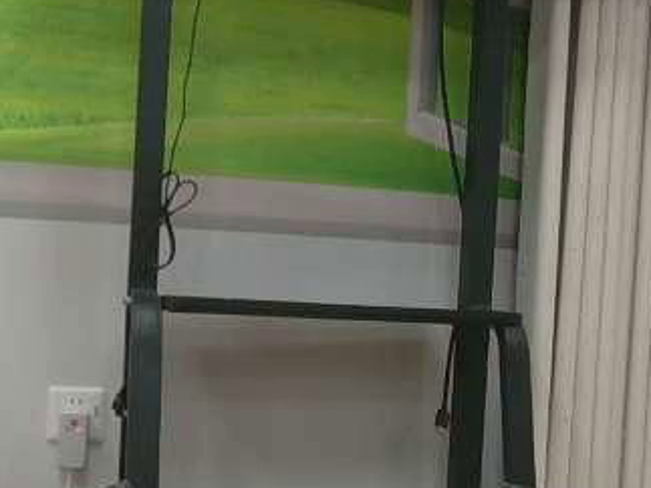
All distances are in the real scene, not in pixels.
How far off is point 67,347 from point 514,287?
0.75 m

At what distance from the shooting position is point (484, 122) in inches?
49.93

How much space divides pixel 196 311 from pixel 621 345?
0.71m

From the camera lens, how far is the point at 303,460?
1279 mm

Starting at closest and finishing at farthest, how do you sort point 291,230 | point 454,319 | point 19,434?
point 454,319 → point 19,434 → point 291,230

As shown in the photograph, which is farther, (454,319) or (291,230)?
(291,230)

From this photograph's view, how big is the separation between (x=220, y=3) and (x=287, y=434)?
0.70 meters

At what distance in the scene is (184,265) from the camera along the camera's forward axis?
1248 mm

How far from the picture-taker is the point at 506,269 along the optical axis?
1.38 m

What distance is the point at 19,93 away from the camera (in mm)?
1190

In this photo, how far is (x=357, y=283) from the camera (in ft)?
4.32

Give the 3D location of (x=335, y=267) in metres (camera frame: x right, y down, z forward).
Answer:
(0.015, 0.040, 1.309)

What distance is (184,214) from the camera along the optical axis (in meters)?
1.25

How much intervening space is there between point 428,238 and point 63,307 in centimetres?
60.7

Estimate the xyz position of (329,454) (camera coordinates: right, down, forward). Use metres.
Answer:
(0.006, 0.352, 1.291)

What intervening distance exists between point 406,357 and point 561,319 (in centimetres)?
25.7

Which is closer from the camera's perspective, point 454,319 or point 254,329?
point 454,319

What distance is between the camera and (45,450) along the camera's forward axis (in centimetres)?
117.5

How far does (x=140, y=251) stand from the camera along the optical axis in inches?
42.96

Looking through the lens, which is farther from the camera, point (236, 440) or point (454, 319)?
point (236, 440)

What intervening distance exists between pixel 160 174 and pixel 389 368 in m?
0.51

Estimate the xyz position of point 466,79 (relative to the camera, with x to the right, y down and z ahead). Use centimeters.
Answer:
(23.5, -27.3, 137.4)

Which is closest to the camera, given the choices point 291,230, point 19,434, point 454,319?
point 454,319
